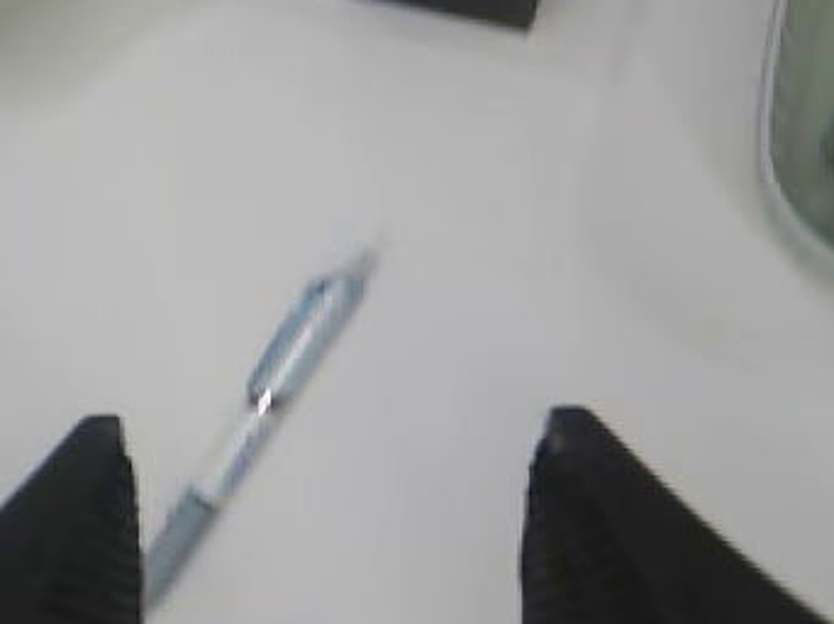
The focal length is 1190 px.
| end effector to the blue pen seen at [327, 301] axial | 236 millimeters |
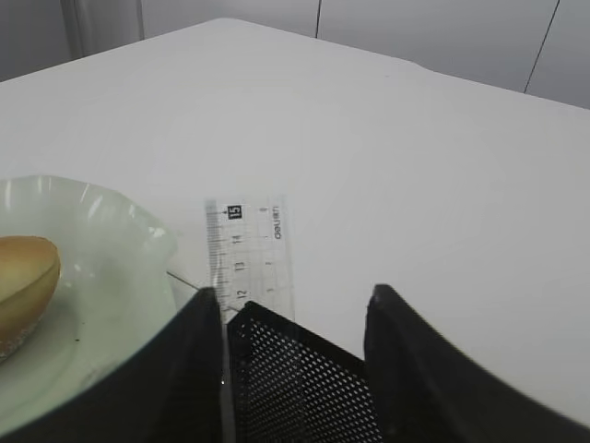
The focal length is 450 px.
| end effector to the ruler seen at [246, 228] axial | 39 millimeters |
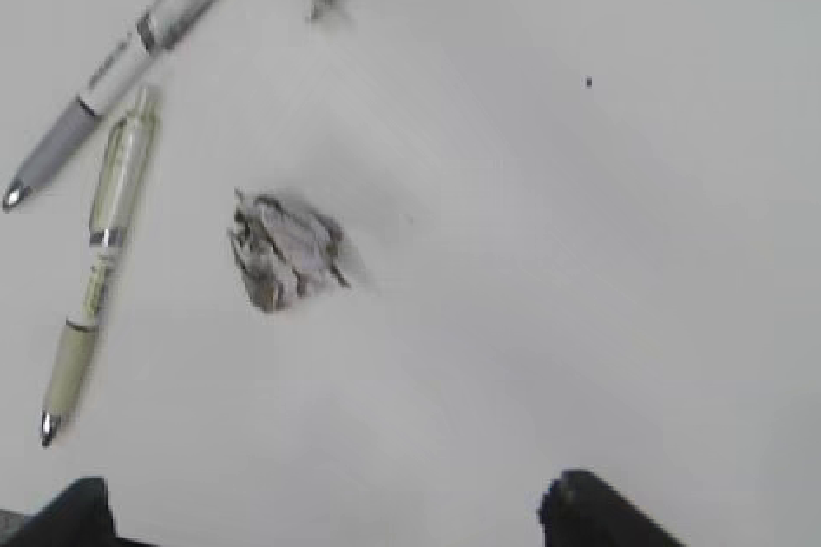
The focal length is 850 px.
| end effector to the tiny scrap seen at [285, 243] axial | 175 millimeters |
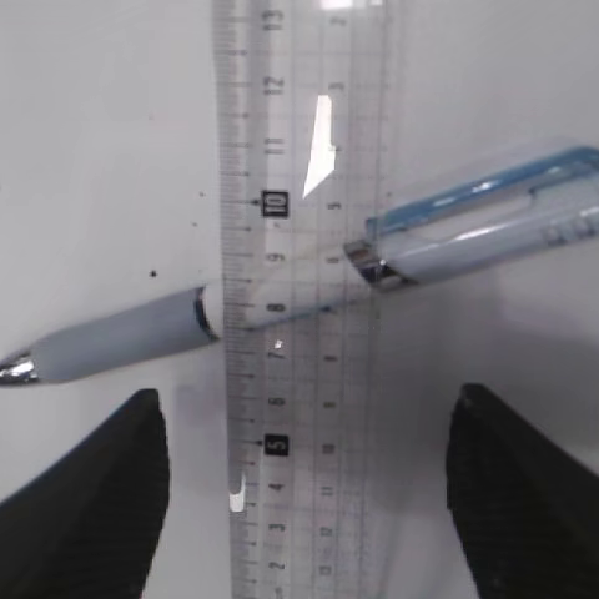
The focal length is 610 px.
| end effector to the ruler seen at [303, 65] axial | 24 millimeters |
